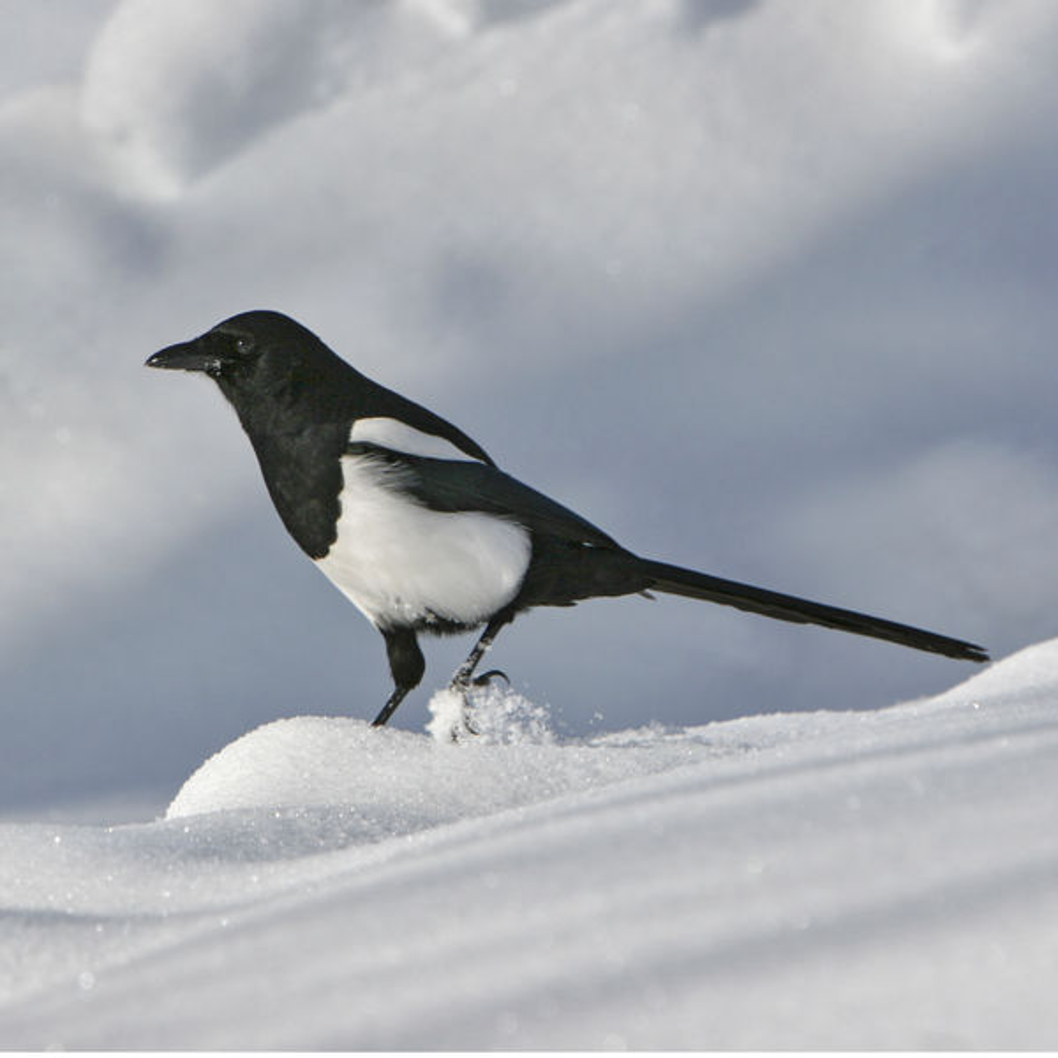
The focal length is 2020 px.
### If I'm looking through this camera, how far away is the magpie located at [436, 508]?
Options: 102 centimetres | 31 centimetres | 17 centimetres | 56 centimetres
102 centimetres

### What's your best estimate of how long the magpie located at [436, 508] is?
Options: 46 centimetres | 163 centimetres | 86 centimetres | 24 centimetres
46 centimetres

